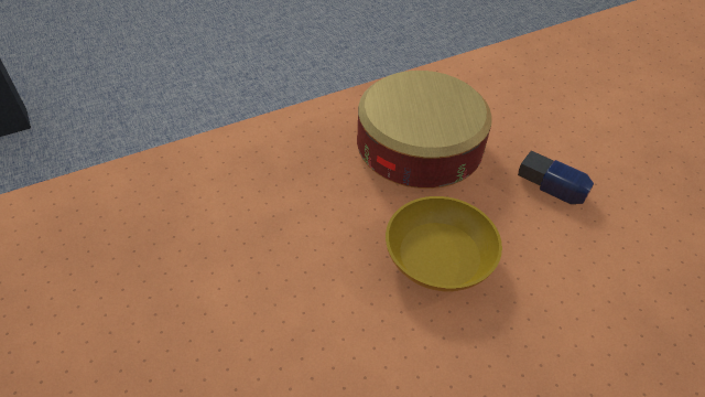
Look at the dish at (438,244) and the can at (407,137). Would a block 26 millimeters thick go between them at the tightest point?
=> no
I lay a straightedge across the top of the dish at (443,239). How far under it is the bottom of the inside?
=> 13 millimeters
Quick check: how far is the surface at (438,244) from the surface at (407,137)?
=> 66 millimeters
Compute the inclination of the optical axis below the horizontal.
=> 48 degrees
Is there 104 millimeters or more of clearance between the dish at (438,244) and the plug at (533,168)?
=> no
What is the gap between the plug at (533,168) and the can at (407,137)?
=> 24 millimeters
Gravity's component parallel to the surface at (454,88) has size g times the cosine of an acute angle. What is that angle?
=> 90 degrees
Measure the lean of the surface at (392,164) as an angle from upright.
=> 0 degrees
